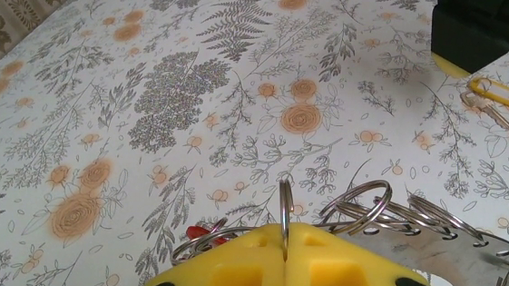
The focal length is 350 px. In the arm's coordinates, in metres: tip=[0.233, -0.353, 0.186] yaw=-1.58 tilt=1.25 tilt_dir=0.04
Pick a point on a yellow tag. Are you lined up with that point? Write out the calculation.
Yellow tag: at (485, 87)
Spot straight below the gripper: below the image
Offset right in the image ~ 0.174 m
Offset up in the image ~ 0.214 m
Image right, in the arm's axes = (cos(yaw), sin(yaw)) = (cos(-1.58), sin(-1.58)) = (-0.009, -1.000)
Image up, in the arm's axes = (-sin(yaw), cos(yaw)) = (1.000, -0.009)
Move = offset right * image right + offset up * image up = 0.174 * (-0.009, -1.000) + 0.214 * (1.000, -0.009) = (0.212, -0.176) m
New position = tip + move = (0.233, -0.353) + (0.212, -0.176) = (0.445, -0.529) m
Length of the move = sqrt(0.212**2 + (-0.176)**2) = 0.276 m
Lined up (within 0.02 m)? 0.276 >= 0.02, so no
